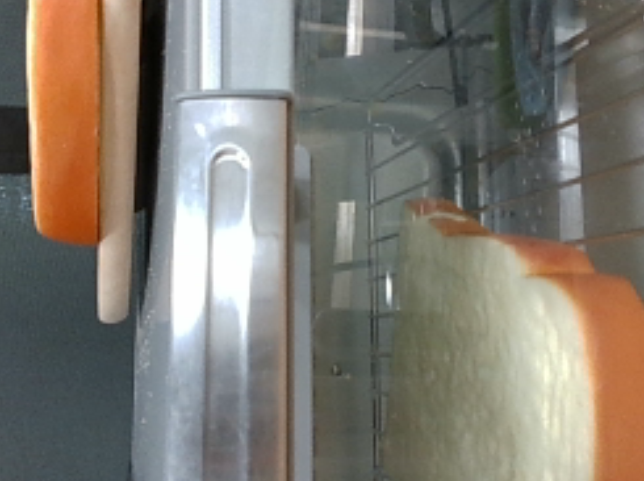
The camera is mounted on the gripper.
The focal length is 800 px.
### How much greater is the camera distance to point (448, 411) than to the toast at (513, 392)?
Options: 4 cm | 12 cm | 7 cm
4 cm

### Compare the depth of point (56, 290) and point (106, 17); which is closer to the camera?
Options: point (56, 290) | point (106, 17)
point (106, 17)

### Tell me the distance between the camera and point (1, 219).
Options: 103 cm | 48 cm | 22 cm | 10 cm
48 cm

### Relative to the camera, is point (72, 343) farther off than point (474, 345)?
Options: Yes | No
Yes

### Find the distance between point (492, 282) and the camera.
Options: 23 cm | 16 cm | 7 cm | 11 cm
23 cm

